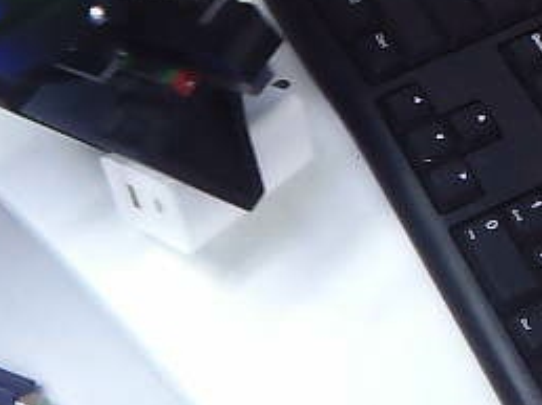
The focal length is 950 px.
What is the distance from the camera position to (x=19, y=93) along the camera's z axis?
312 mm

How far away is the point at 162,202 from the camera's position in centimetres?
34.5

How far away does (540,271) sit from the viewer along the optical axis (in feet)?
1.160

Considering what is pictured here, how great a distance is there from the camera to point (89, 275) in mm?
380

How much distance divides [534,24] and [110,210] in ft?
0.632

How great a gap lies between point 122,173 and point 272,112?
2.55 inches

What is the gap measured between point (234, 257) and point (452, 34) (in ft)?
0.427

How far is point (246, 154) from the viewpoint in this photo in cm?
30.6

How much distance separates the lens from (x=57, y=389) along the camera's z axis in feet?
1.247

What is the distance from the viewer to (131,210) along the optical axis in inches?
14.77

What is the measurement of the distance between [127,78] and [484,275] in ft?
0.502

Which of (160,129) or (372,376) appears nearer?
(160,129)

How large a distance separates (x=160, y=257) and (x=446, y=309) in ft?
0.374

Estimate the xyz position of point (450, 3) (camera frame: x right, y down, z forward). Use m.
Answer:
(0.077, -0.085, 0.402)

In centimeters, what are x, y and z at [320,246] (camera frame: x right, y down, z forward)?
(2.0, 1.8, 38.3)

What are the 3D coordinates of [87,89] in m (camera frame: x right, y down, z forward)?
(-0.059, -0.036, 0.305)

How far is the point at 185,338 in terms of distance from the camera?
36.8cm

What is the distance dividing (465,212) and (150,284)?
12.6 centimetres

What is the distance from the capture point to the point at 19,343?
1.279 feet

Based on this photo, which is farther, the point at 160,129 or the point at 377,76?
the point at 377,76
